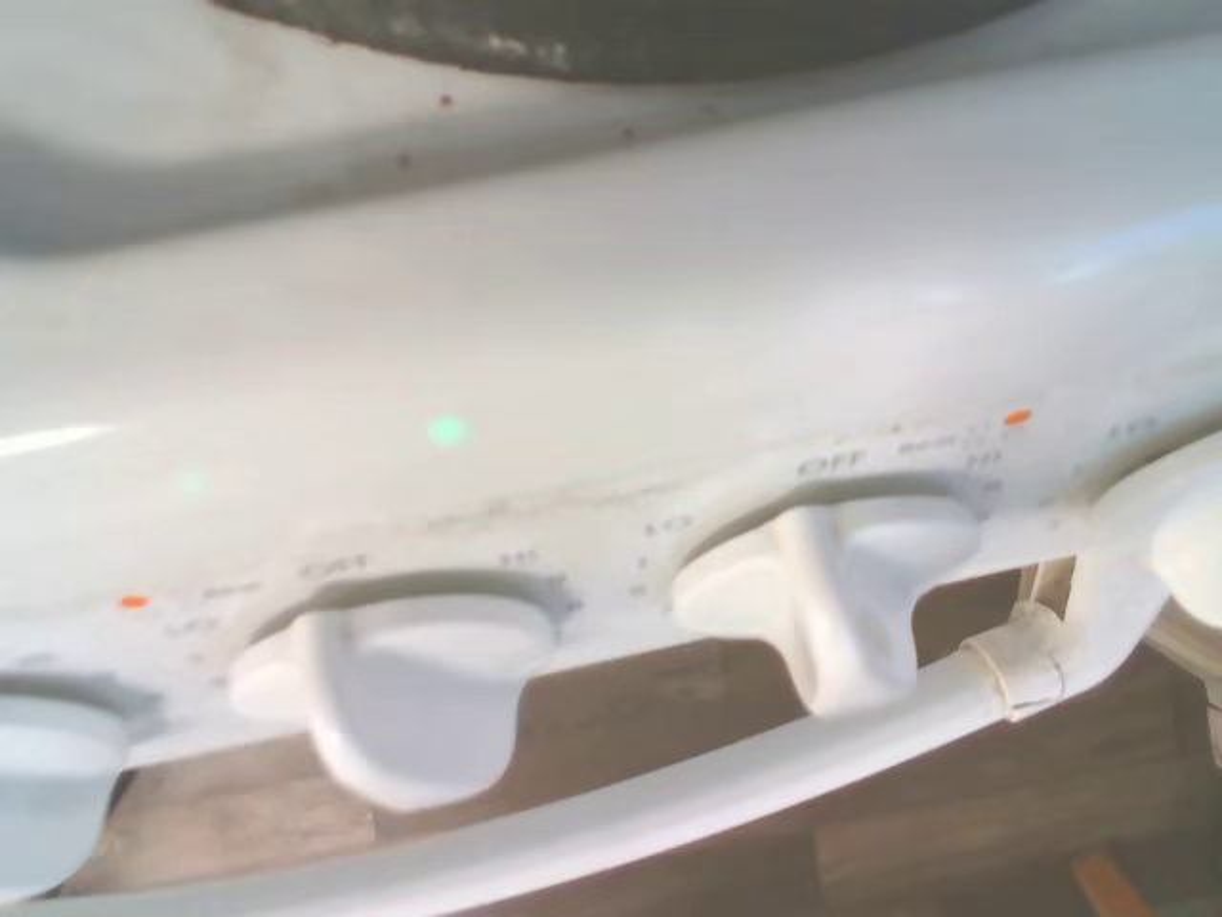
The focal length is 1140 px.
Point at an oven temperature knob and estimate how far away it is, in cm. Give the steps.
Location: (405, 686)
Edge pixels: (231, 702), (518, 702)
Size in the image = 518 - 231 = 287 px
Physical size ≈ 4.5 cm
Depth = focal length * physical size / size in the image = 1140 * 4.5 / 287 = 17.9 cm
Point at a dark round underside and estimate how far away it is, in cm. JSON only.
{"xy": [558, 39], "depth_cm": 12.9}
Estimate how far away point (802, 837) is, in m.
1.048
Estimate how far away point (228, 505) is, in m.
0.133
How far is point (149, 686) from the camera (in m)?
0.183
